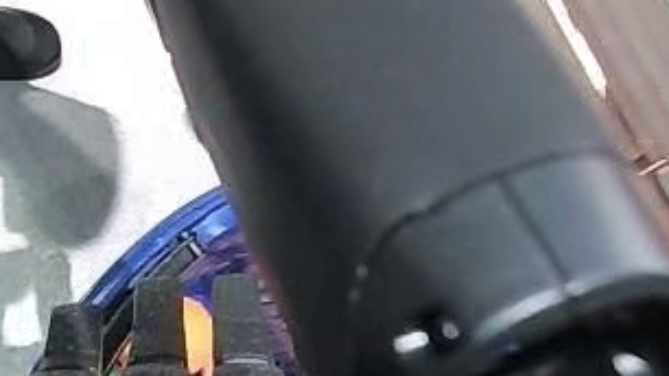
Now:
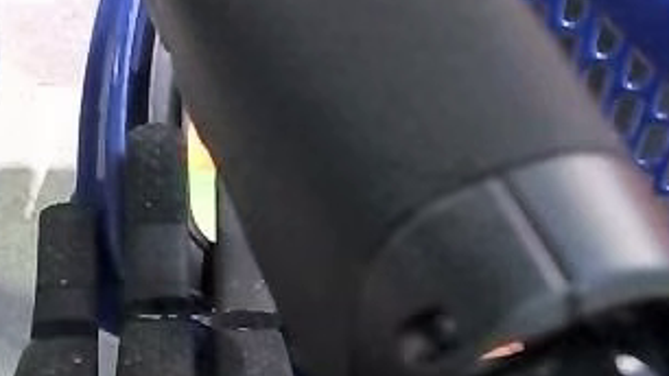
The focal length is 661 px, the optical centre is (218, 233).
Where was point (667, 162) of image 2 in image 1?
out of view
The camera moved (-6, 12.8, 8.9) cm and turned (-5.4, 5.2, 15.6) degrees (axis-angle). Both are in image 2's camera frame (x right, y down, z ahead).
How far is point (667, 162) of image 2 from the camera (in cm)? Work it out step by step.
In image 1: out of view, so can't triangulate
Estimated depth ≈ 40.0 cm
